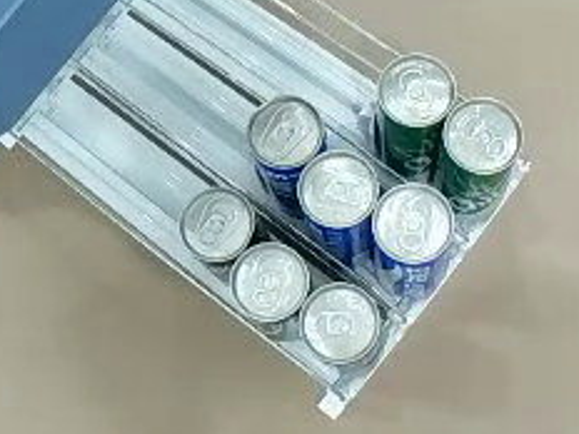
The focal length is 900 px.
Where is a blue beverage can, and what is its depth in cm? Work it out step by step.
Location: (338, 183)
Endpoints: (300, 208), (373, 208)
Apparent size = 373 - 300 = 73 px
Actual size ≈ 4.6 cm
Depth = focal length * actual size / apparent size = 900 * 4.6 / 73 = 56.7 cm
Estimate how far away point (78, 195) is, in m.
0.754
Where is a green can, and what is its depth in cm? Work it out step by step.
Location: (415, 83)
Endpoints: (378, 106), (443, 124)
Apparent size = sqrt((443 - 378)^2 + (124 - 106)^2) = 67 px
Actual size ≈ 4.4 cm
Depth = focal length * actual size / apparent size = 900 * 4.4 / 67 = 59.1 cm
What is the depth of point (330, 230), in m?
0.565
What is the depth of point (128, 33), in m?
0.777
